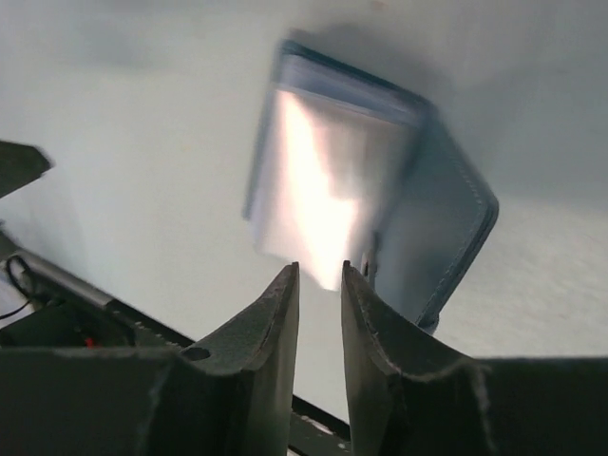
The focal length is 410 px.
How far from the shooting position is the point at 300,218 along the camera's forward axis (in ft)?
0.626

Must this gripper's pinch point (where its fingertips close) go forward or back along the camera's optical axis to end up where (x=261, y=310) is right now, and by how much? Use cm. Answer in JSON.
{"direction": "back", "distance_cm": 4.9}

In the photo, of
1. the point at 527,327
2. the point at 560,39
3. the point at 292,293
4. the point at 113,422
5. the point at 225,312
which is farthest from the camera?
the point at 225,312

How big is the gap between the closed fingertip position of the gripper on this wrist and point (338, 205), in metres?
0.043

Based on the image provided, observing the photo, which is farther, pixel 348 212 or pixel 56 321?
pixel 56 321

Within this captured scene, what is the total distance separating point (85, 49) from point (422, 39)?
240 mm

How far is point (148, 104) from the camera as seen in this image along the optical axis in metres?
0.272

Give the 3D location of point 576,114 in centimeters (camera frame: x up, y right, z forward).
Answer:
(4.1, 9.8, 14.1)

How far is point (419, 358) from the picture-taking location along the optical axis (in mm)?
69

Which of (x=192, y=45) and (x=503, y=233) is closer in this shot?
(x=503, y=233)

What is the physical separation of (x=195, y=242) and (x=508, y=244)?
208mm

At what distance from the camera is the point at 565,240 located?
0.518ft

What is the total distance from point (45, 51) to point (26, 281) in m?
0.284

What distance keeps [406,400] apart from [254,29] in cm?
20.3

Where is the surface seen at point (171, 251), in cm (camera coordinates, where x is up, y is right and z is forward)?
(-1.8, -10.2, 32.0)

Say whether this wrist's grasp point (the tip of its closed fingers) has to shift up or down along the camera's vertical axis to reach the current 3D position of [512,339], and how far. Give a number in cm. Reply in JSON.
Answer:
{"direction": "down", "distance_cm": 3.5}

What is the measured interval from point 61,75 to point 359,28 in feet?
0.835

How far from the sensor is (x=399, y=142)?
0.550ft

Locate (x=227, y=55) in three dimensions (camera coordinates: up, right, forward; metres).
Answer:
(0.092, -0.041, 0.221)

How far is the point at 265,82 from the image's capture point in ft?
0.697

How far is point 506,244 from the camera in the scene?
0.172m

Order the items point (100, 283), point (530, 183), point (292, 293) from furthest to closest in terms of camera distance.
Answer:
1. point (100, 283)
2. point (530, 183)
3. point (292, 293)

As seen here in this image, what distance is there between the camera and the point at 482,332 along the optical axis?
19.4 centimetres

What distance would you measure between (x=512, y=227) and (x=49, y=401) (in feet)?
0.570

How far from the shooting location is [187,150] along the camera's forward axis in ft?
0.875

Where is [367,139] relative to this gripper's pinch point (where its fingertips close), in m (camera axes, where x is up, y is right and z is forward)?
(0.054, 0.020, 0.018)
